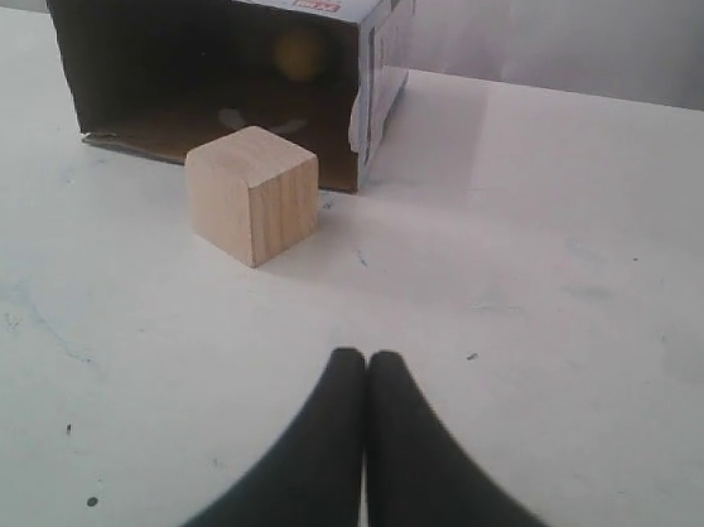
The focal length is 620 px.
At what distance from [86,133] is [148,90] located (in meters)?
0.078

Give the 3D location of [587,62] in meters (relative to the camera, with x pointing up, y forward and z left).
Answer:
(0.237, 0.719, -0.277)

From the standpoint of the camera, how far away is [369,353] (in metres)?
0.346

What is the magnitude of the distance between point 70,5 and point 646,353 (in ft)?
1.488

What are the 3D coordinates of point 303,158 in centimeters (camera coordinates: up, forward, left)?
(6.7, 39.5, 3.1)

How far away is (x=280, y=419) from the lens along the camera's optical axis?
30.9 centimetres

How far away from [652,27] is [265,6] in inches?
19.16

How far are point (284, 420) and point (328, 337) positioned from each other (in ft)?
0.198

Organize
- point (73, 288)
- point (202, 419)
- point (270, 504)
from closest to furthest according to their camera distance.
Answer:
point (270, 504) → point (202, 419) → point (73, 288)

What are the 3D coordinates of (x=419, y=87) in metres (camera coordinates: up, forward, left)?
(0.188, 0.655, -0.072)

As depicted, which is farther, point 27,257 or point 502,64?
point 502,64

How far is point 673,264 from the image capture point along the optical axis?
42.8cm

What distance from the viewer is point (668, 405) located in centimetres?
32.9

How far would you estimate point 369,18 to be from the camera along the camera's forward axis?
41.6 centimetres

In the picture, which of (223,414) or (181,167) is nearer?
(223,414)

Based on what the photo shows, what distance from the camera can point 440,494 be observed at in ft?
0.237

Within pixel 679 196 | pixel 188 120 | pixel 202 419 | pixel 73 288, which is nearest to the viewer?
pixel 202 419

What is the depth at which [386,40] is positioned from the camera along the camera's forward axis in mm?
478

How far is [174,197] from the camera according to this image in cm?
45.9

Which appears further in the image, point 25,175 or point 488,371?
point 25,175

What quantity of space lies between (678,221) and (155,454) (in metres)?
0.400

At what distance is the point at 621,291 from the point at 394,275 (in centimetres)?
14.7

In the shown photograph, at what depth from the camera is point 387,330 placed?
14.23 inches
